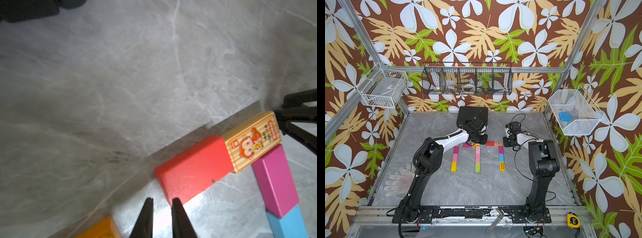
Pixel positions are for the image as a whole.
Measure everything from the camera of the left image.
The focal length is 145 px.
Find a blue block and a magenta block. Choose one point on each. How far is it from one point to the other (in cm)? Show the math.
Blue block: pixel (289, 230), depth ≈ 14.2 cm
Magenta block: pixel (275, 178), depth ≈ 13.5 cm
Gap in the image plane ≈ 5.4 cm
Depth gap = 14.2 - 13.5 = 0.7 cm
Distance = sqrt(gap in the image plane^2 + depth gap^2) = sqrt(5.4^2 + 0.7^2) = 5.4 cm
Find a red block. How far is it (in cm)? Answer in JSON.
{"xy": [193, 170], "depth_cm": 11.2}
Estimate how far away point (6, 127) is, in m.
0.091
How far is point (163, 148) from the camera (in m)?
0.120
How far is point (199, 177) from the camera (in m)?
0.113
